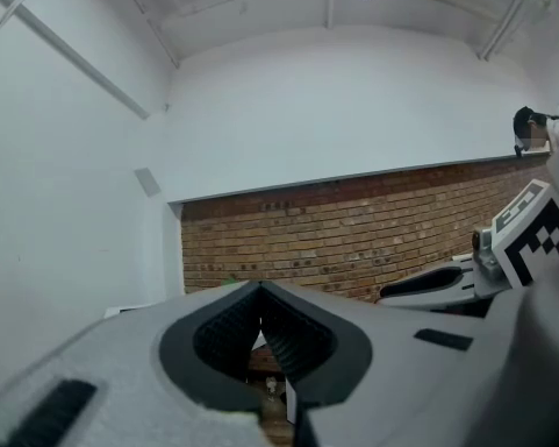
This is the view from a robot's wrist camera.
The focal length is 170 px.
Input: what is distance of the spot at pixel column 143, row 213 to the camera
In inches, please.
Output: ~41.9 inches
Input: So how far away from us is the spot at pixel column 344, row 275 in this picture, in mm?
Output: ~1163 millimeters
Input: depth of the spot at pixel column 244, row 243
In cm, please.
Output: ~123.6 centimeters
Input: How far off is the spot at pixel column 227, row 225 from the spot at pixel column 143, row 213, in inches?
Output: ~25.2 inches
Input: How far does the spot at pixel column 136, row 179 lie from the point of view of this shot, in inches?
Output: ~39.4 inches
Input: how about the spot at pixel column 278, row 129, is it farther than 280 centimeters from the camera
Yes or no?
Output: no
